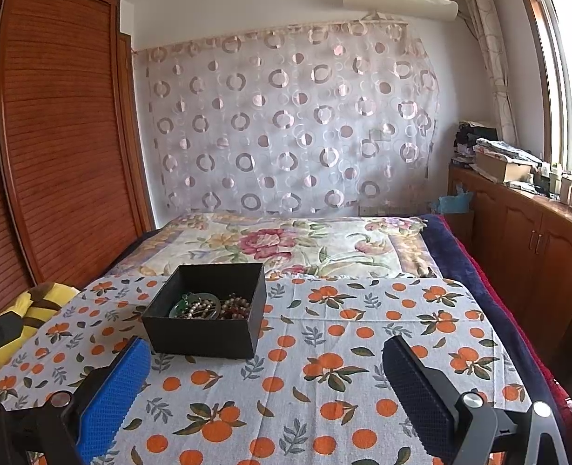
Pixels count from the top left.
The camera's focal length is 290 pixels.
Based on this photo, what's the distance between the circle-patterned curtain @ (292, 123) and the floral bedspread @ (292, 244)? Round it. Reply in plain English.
I get 117 centimeters.
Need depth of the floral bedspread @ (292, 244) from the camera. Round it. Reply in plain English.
About 123 centimeters.
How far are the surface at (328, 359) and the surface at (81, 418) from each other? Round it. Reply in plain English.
I get 27 centimeters.
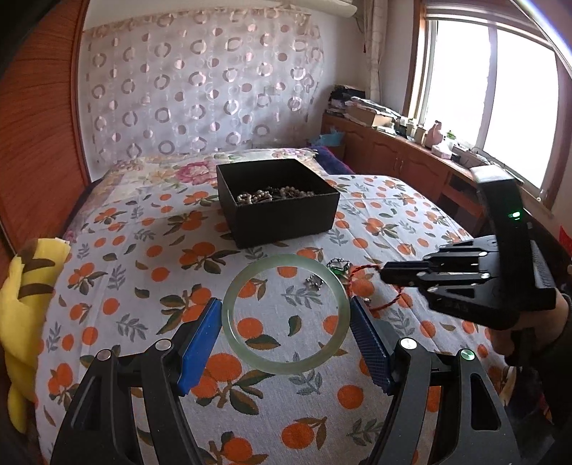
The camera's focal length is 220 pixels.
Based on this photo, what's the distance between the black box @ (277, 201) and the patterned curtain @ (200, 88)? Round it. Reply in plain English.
I get 196 centimeters.
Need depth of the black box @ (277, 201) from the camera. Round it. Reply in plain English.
About 23 centimeters.
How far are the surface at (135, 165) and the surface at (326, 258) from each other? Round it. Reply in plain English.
I get 132 centimeters.
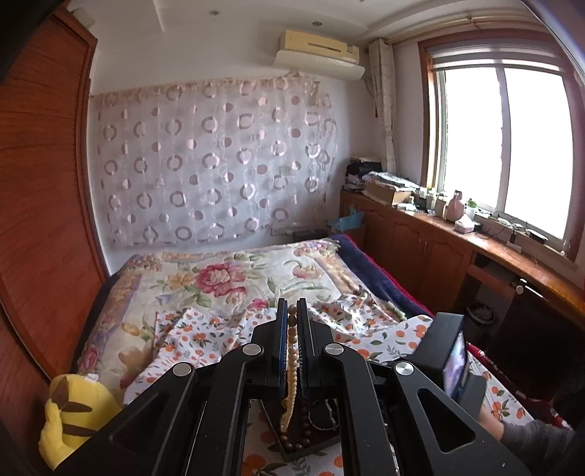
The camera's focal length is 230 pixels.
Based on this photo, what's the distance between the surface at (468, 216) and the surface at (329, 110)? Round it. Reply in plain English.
I get 157 centimeters.
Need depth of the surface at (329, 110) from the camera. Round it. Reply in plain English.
About 188 centimeters.
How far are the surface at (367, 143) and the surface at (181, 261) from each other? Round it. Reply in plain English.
I get 211 centimeters.
